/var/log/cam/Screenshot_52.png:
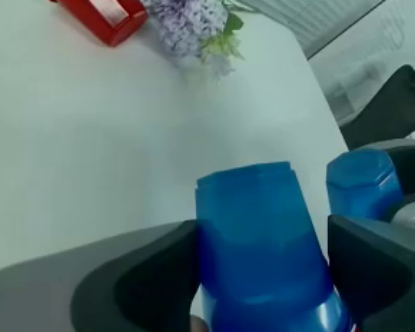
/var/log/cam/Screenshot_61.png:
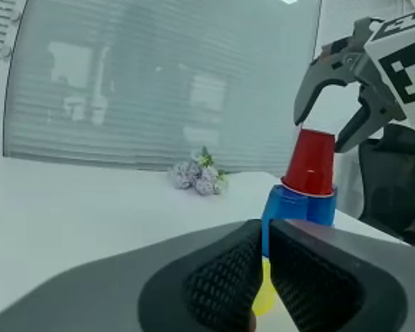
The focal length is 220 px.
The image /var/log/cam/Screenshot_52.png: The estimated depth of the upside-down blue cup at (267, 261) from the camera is 0.075 meters.
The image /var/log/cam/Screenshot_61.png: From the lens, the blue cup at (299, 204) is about 0.246 meters away.
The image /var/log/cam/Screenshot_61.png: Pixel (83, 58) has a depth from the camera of 0.537 meters.
